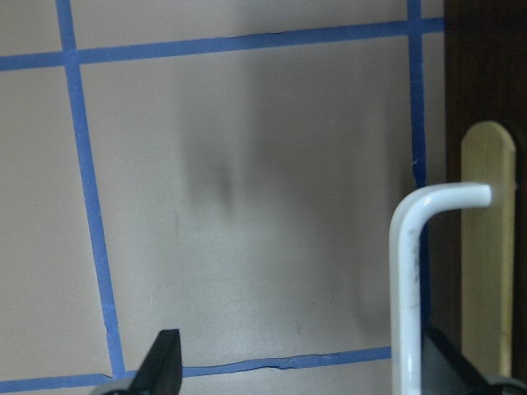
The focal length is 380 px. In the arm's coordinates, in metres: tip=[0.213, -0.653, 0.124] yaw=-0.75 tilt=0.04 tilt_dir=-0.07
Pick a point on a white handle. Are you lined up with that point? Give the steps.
White handle: at (408, 289)
Where the gripper would land: (278, 260)
Error right in the picture ≈ 0.053 m
Error up in the picture ≈ 0.015 m (as if seen from straight overhead; perspective puts the point's pixel below the landing spot)
Picture right, in the arm's axes = (cos(yaw), sin(yaw)) = (cos(-0.75), sin(-0.75)) = (0.732, -0.682)
Picture up, in the arm's axes = (-sin(yaw), cos(yaw)) = (0.682, 0.732)
Move = error right × picture right + error up × picture up = 0.053 × (0.732, -0.682) + 0.015 × (0.682, 0.732) = (0.049, -0.025) m
Target = tip + move = (0.213, -0.653) + (0.049, -0.025) = (0.262, -0.678) m
Length of the move = √(0.049² + (-0.025)²) = 0.055 m
Lined up (within 0.02 m)? 0.055 ≥ 0.02, so no
